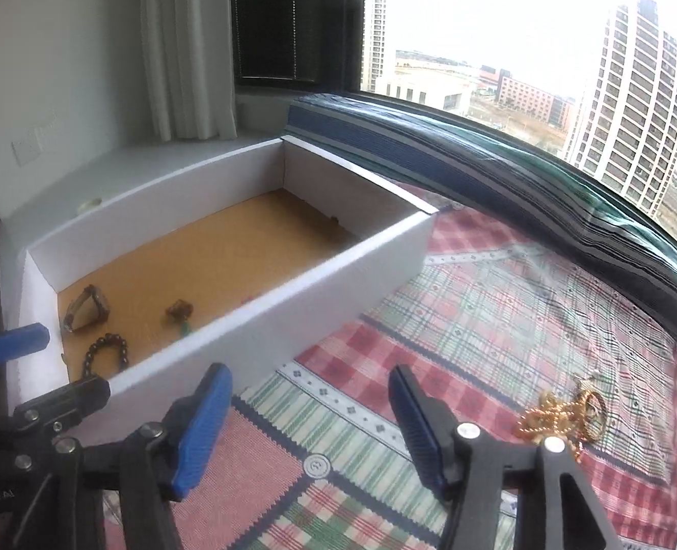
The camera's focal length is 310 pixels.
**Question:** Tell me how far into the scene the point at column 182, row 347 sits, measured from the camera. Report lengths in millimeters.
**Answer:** About 198 millimeters

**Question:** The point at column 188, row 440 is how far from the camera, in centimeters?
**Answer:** About 6.9 centimeters

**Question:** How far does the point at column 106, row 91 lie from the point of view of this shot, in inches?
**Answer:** About 25.2 inches

